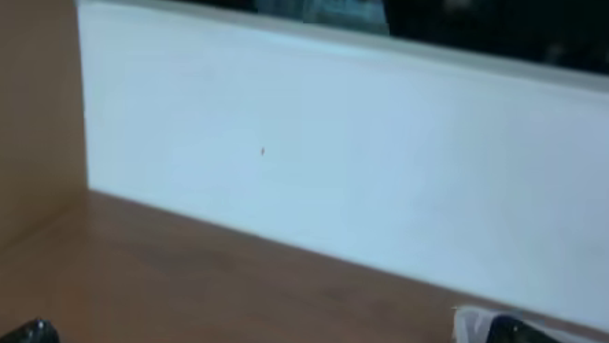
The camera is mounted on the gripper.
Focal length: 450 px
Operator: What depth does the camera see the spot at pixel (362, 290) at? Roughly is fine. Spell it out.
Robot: seventy-five centimetres
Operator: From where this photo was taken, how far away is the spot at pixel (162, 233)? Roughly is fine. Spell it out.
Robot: seventy-nine centimetres
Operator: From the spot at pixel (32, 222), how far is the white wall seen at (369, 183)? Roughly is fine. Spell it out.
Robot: fifty-eight centimetres
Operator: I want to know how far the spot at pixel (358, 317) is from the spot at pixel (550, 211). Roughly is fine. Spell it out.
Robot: thirty-three centimetres
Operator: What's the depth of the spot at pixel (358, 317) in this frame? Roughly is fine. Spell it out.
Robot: sixty-nine centimetres
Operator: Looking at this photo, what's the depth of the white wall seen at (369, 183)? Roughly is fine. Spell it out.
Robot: seventy-four centimetres
